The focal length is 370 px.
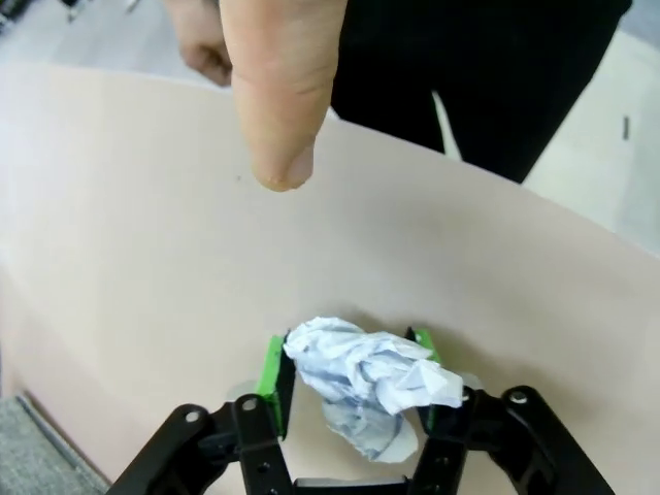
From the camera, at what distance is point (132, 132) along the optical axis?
227 mm

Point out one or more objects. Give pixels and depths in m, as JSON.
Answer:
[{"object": "crumpled white paper wad", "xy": [366, 383], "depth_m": 0.116}]

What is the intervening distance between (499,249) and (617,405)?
0.303 ft

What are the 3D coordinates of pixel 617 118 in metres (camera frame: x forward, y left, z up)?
(0.883, -0.906, 0.429)

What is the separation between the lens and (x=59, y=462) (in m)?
0.19

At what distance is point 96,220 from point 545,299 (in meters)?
0.27

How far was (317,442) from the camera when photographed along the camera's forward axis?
16.1 cm

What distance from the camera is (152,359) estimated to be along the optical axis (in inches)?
7.71

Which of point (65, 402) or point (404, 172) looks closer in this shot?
point (404, 172)

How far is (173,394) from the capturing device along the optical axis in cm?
18.9

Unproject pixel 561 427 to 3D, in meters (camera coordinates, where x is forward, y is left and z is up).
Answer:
(0.080, -0.062, -0.046)

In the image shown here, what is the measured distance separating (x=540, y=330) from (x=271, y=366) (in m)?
0.11

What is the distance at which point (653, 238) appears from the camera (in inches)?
32.04

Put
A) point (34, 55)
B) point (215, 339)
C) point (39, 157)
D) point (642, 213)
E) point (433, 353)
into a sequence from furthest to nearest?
1. point (34, 55)
2. point (642, 213)
3. point (39, 157)
4. point (215, 339)
5. point (433, 353)

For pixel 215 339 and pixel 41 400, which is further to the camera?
pixel 41 400

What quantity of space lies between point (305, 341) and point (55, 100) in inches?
13.95

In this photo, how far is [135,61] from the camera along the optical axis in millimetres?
1529

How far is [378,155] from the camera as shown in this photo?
17.0 cm
